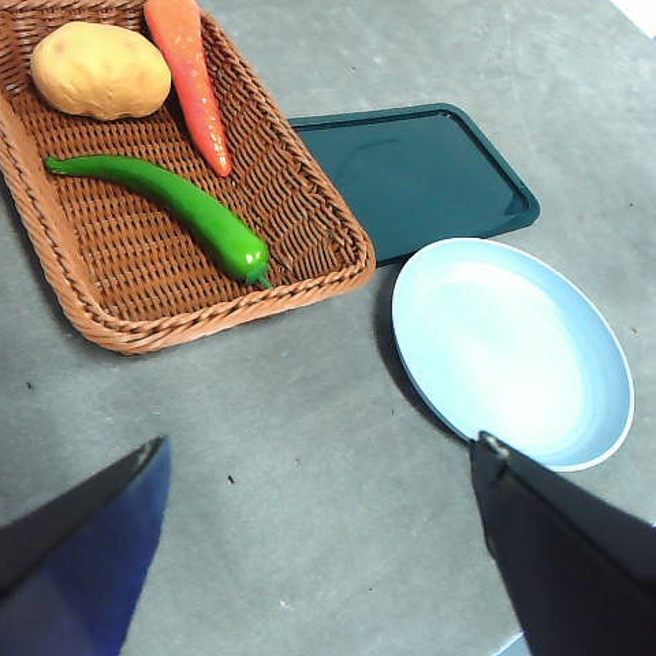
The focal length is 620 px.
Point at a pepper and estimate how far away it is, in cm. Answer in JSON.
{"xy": [196, 208], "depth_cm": 41.0}
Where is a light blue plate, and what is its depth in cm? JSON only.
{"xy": [511, 353], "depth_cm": 48.2}
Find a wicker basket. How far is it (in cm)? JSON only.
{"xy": [96, 305], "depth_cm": 31.1}
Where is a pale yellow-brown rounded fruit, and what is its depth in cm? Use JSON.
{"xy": [101, 70], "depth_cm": 41.8}
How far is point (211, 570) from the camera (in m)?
0.325
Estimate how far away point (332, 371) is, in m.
0.420
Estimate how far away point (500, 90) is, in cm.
71.1
